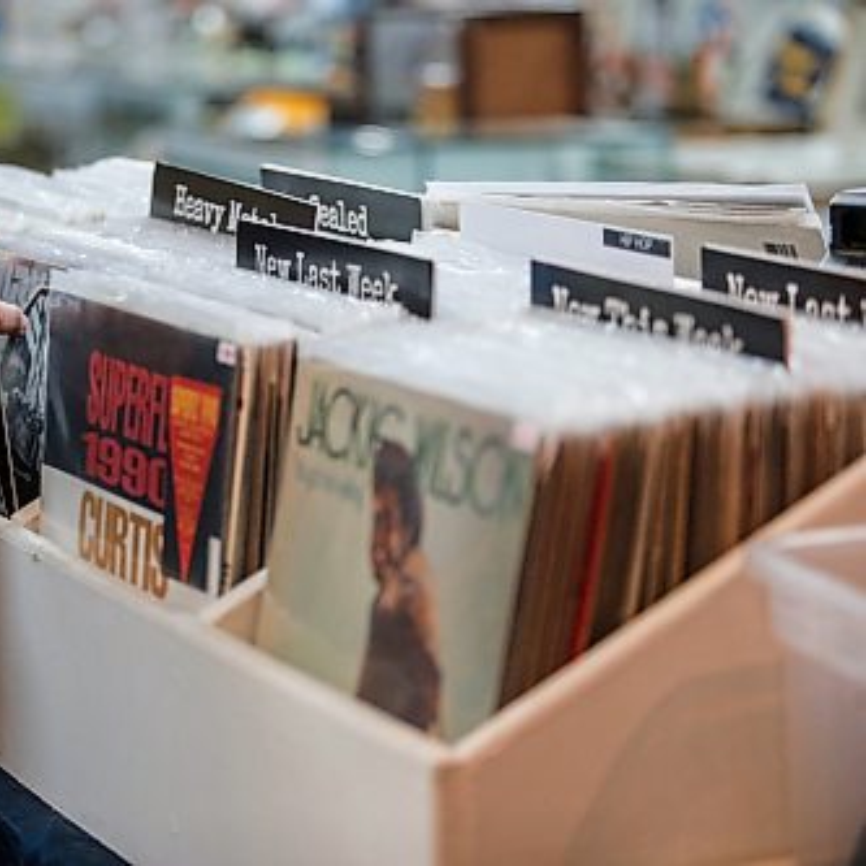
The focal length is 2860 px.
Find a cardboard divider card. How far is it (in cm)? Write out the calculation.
Pixel: (661, 313)
Edge pixels: (531, 282), (786, 339)
Apparent size = √((786 - 531)² + (339 - 282)²) = 261 px
Actual size ≈ 26.0 cm
Depth = focal length × actual size / apparent size = 2860 × 26.0 / 261 = 284.9 cm
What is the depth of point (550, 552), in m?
2.634
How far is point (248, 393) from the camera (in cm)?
288.7
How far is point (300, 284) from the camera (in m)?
3.150
